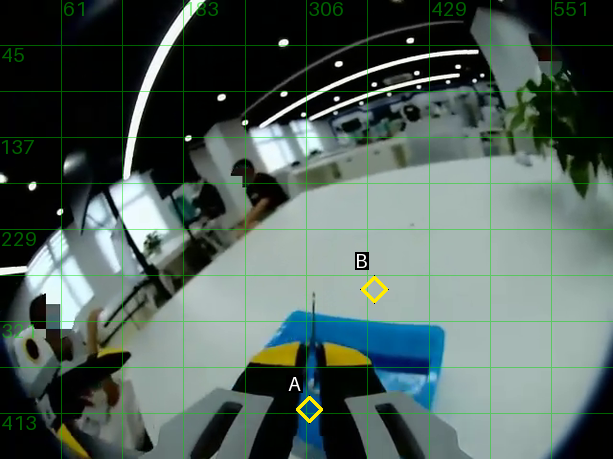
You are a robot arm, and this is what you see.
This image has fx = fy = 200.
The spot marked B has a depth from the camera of 28.4 centimetres.
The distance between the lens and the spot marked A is 15.5 centimetres.
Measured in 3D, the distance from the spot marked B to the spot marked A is 19.0 centimetres.
